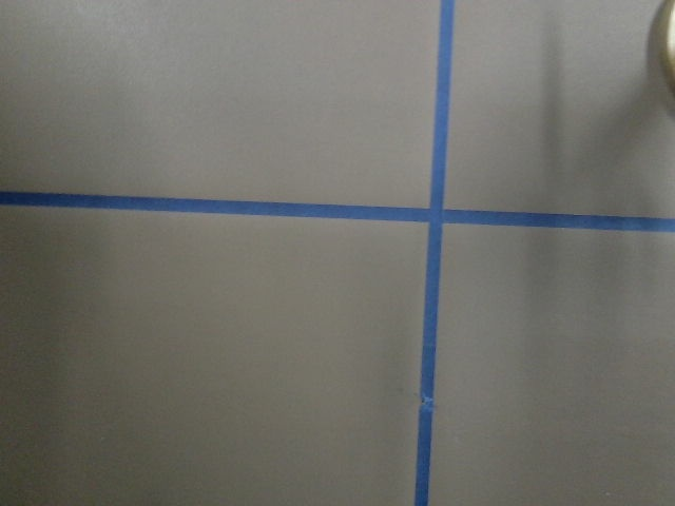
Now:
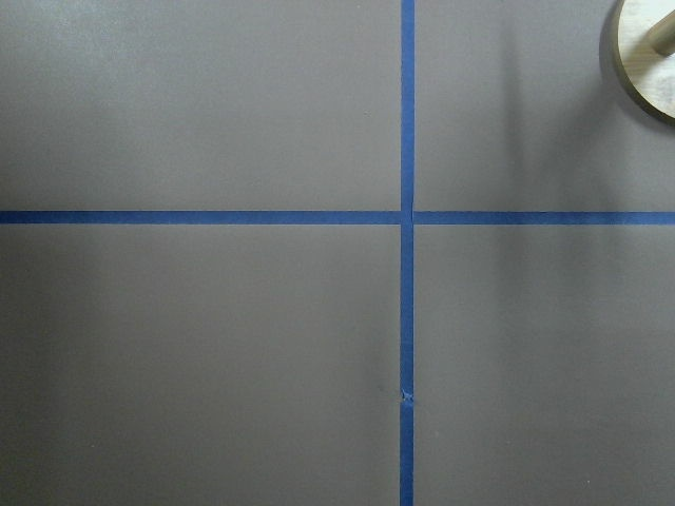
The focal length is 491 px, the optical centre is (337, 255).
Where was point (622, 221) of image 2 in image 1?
[659, 228]
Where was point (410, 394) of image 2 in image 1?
[430, 398]
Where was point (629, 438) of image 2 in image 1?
[653, 451]
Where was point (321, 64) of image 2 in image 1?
[352, 50]
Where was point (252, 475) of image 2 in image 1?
[265, 473]
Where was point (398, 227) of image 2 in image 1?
[426, 225]
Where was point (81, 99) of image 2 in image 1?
[100, 77]
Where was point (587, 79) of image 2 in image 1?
[632, 78]
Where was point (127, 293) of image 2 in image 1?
[142, 282]
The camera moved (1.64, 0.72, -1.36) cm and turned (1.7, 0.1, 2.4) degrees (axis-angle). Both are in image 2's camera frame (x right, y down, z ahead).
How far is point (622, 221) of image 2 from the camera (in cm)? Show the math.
In image 1: (659, 228)
Lens distortion: small
Without the rotation = (659, 228) rotated by (-1.7, -0.1, -2.4) degrees = (656, 229)
Shift in x = 656 - 622 = 34 px
Pixels from centre = 656 - 337 = 319 px
Depth = (focal length × move right - pixels from centre × move ahead) / shift = (491 × 1.64 - 319 × (-1.36)) / 34 = (805.24 - (-433.84)) / 34 = 1239.08 / 34 = 36.4 cm
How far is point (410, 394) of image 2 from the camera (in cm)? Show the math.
In image 1: (430, 398)
Lens distortion: small
Without the rotation = (430, 398) rotated by (-1.7, -0.1, -2.4) degrees = (436, 410)
Shift in x = 436 - 410 = 26 px
Pixels from centre = 436 - 337 = 99 px
Depth = (focal length × move right - pixels from centre × move ahead) / shift = (491 × 1.64 - 99 × (-1.36)) / 26 = (805.24 - (-134.64)) / 26 = 939.88 / 26 = 36.1 cm
